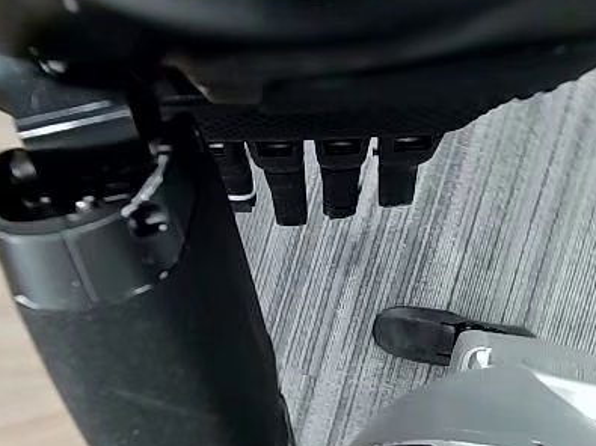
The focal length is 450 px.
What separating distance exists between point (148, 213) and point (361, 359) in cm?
58.5

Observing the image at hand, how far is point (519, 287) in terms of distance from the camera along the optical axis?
57.5 centimetres

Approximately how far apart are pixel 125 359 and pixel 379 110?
5.7cm

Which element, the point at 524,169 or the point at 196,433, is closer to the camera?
the point at 196,433

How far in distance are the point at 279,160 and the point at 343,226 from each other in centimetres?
53.1

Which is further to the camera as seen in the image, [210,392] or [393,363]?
[393,363]

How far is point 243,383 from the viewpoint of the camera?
7.6 cm

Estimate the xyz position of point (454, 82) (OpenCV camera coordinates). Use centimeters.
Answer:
(2.2, -1.9, 6.6)

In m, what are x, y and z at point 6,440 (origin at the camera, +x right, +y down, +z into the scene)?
(-0.293, 0.219, 0.431)

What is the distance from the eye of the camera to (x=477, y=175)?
611 mm

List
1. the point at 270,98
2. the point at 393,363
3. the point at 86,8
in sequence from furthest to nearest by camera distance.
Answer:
the point at 393,363, the point at 270,98, the point at 86,8

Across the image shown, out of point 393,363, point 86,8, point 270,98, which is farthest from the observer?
point 393,363

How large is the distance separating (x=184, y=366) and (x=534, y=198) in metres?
0.613

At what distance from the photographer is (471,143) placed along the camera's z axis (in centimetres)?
62.1

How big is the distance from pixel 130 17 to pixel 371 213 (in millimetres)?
600

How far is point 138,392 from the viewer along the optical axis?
6.7cm

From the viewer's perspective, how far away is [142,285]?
0.201 feet

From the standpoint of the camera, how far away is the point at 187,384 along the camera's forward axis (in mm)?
69

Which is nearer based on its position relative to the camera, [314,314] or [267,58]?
[267,58]

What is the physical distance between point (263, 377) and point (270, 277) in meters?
0.585

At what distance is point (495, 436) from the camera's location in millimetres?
98

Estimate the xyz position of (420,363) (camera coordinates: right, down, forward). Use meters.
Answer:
(0.160, 0.186, 0.583)

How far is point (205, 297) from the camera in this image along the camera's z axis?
0.068 m
